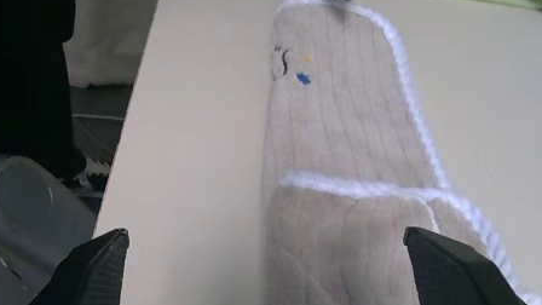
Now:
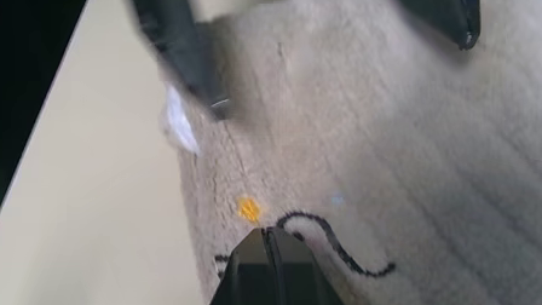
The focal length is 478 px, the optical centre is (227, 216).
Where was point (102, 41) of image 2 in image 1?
[154, 47]
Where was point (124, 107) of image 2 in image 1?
[171, 96]
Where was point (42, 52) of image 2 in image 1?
[31, 23]
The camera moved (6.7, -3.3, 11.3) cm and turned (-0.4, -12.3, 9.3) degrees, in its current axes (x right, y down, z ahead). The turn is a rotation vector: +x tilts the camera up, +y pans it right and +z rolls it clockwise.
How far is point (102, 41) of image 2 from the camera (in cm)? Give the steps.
Same point in image 1: (154, 47)
Lens distortion: small
Corrected for the turn = (154, 47) rotated by (0.4, 12.3, -9.3) degrees = (230, 51)
Parallax in x = 230 - 102 = 128 px
Pixels from centre = 230 - 227 = 3 px
Depth = (focal length * move right - pixels from centre * move ahead) / parallax = (478 * 6.7 - 3 * 11.3) / 128 = (3202.6 - 33.9) / 128 = 3168.7 / 128 = 24.8 cm
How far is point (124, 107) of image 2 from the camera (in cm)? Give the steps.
Same point in image 1: (171, 96)
Lens distortion: small
Corrected for the turn = (171, 96) rotated by (0.4, 12.3, -9.3) degrees = (255, 95)
Parallax in x = 255 - 124 = 131 px
Pixels from centre = 255 - 227 = 28 px
Depth = (focal length * move right - pixels from centre * move ahead) / parallax = (478 * 6.7 - 28 * 11.3) / 131 = (3202.6 - 316.4) / 131 = 2886.2 / 131 = 22.0 cm
